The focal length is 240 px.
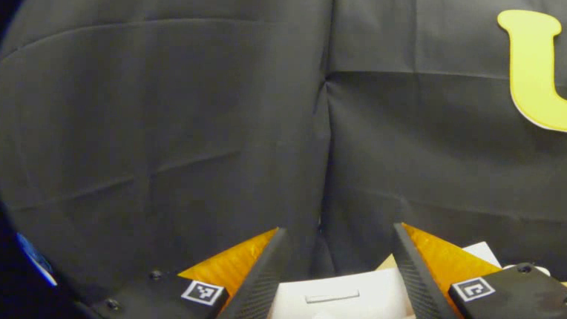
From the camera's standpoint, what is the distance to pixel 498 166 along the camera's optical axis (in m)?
0.398

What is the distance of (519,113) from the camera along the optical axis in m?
0.321

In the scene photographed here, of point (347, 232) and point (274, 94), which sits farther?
point (347, 232)

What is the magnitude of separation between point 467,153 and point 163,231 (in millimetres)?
830

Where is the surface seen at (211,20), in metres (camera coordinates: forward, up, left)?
(0.467, 0.366, 0.198)

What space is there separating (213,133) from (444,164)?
59.3 cm

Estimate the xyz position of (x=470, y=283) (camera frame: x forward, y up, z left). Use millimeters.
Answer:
(58, -60, -66)

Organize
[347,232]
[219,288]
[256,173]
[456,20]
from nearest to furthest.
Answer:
[219,288] < [456,20] < [256,173] < [347,232]

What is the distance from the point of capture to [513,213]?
388mm

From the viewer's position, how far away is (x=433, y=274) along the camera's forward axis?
0.258ft

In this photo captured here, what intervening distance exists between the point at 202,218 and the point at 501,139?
0.804 metres

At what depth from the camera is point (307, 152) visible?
721 mm

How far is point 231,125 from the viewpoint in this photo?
589 millimetres

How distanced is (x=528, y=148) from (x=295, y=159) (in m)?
0.645

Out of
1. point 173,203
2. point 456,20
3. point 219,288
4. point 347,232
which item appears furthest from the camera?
point 347,232

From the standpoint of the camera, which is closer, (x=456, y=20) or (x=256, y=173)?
(x=456, y=20)

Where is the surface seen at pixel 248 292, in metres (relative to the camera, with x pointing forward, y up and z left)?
(0.087, -0.065, 0.019)

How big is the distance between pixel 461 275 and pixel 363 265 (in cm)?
89.3

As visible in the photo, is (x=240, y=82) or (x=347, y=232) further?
(x=347, y=232)

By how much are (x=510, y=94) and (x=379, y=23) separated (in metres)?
0.413

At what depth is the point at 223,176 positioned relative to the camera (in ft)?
2.025

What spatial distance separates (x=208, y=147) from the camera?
579 mm

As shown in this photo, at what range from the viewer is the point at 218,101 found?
0.553m
